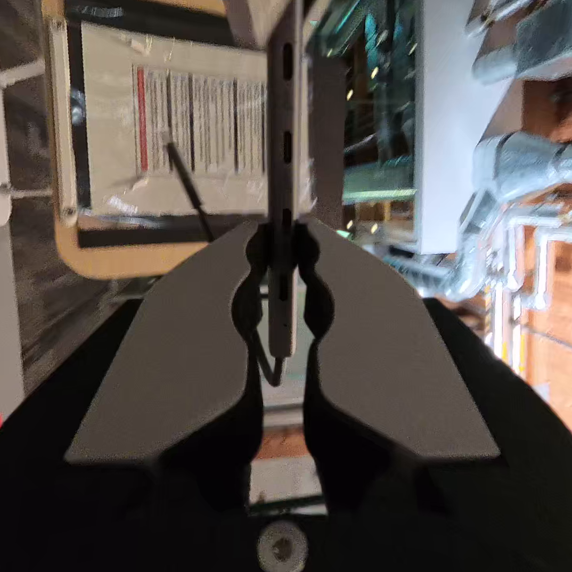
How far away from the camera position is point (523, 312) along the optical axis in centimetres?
301.6

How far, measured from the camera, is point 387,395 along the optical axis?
0.075 meters

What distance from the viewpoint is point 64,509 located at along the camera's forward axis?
0.061 m

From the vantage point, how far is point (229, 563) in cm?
5.2

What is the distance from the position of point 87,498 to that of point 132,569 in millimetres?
15

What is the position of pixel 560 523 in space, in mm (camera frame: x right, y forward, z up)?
(36, 59, -30)

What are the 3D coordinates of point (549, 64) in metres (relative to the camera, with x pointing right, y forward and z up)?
(1.429, 2.200, 1.220)

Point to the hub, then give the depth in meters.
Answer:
(285, 137), 0.111 meters

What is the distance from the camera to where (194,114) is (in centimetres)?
50.9

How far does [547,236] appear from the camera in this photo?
264.3 centimetres

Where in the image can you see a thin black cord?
[274, 380]

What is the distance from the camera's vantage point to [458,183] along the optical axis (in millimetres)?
2956

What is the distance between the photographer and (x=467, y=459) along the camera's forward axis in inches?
2.61
